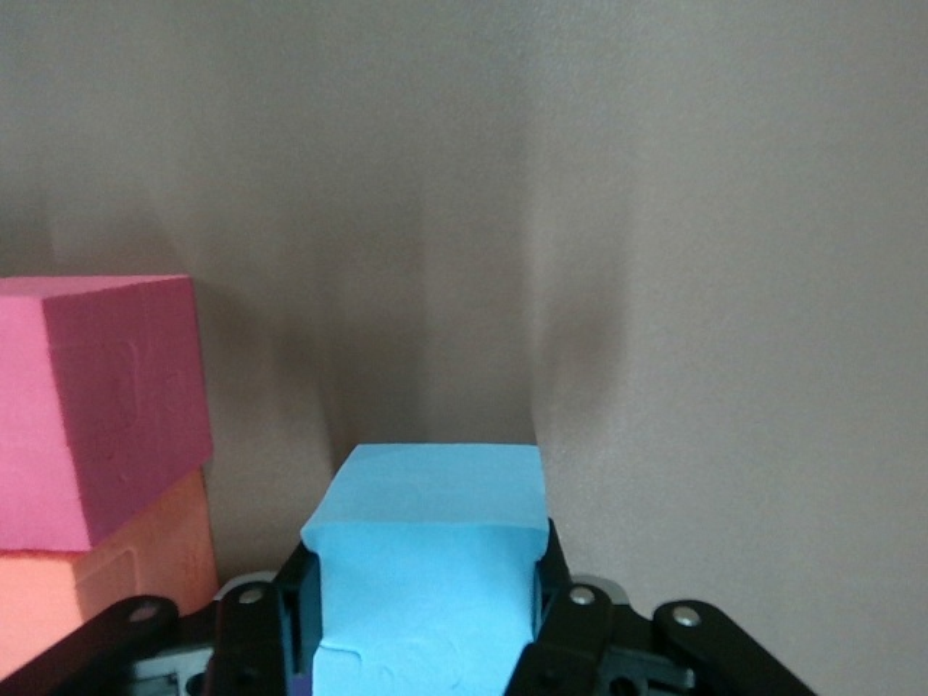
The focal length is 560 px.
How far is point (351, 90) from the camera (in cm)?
16.0
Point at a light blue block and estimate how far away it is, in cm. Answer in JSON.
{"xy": [427, 535], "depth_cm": 13.1}
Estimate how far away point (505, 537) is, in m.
0.13
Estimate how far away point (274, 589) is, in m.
0.12
